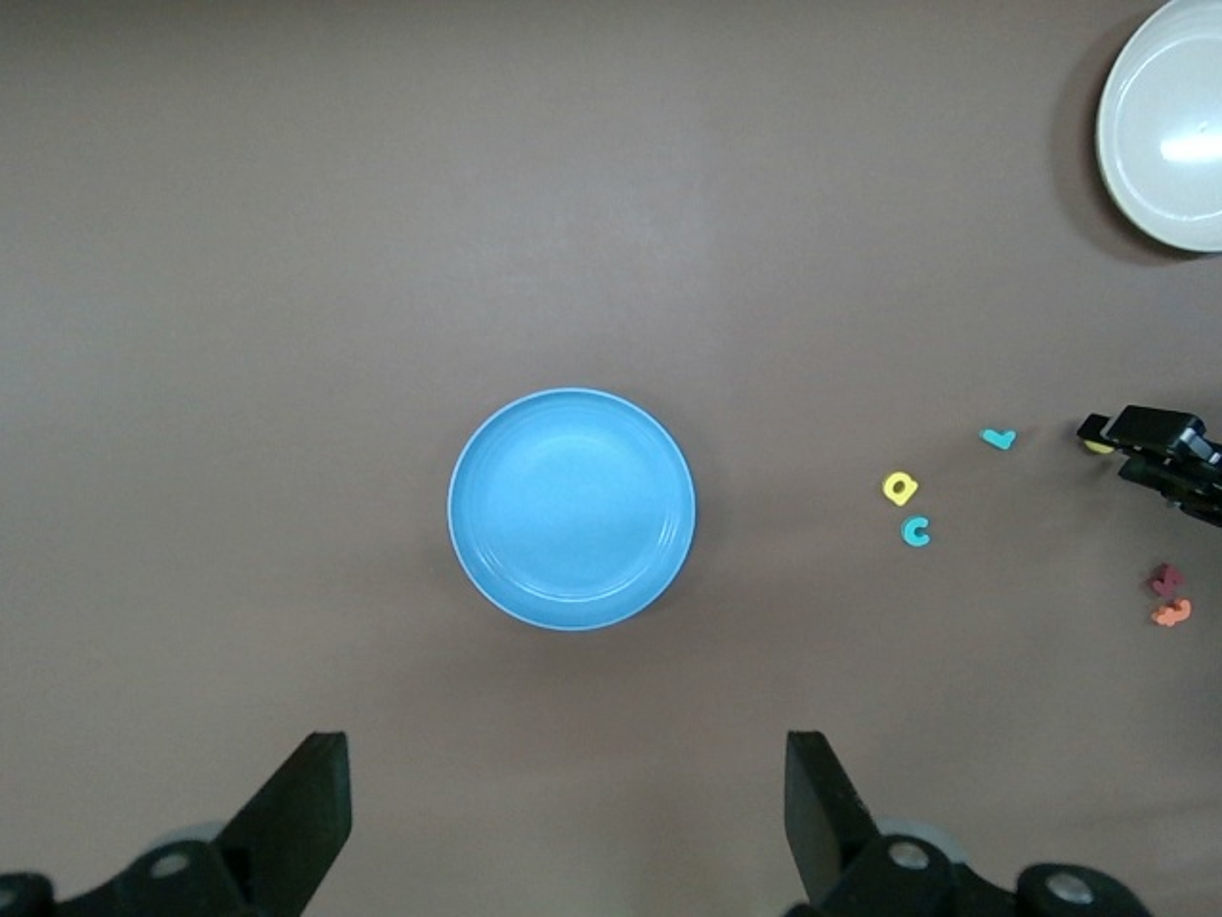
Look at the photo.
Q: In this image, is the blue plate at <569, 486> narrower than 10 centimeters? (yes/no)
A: no
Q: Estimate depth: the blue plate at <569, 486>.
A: I'd estimate 61.0 centimeters.
